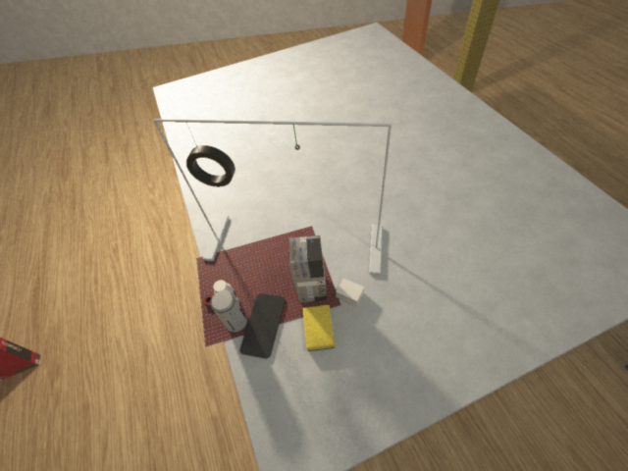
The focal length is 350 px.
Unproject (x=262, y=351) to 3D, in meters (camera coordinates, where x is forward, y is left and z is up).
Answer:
(0.813, 0.121, -0.273)

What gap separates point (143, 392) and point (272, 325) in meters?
1.101

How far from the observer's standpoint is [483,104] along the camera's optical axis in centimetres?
130.9

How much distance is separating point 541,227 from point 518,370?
424 millimetres

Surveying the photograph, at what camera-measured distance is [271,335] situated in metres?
0.835

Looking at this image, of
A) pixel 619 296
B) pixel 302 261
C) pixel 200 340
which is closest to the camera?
pixel 302 261

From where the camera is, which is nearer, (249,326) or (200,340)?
(249,326)

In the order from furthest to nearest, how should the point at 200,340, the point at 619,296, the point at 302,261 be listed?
the point at 200,340, the point at 619,296, the point at 302,261

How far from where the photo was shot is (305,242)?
762 millimetres

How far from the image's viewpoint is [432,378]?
0.758 meters

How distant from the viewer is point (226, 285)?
0.830 metres

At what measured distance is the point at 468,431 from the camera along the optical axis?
138.2 centimetres

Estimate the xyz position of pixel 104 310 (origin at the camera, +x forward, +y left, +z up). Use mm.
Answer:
(1837, 1110, -398)

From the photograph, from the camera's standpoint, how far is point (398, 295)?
87.8 centimetres

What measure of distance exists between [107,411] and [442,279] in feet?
5.095

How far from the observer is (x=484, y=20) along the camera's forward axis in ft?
7.361

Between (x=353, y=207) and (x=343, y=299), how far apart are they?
313mm

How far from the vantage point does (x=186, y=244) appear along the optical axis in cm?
205.1

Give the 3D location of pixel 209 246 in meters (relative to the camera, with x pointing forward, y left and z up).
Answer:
(1.003, 0.302, -0.033)

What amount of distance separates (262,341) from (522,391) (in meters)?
1.239

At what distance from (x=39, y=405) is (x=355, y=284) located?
1.657 m
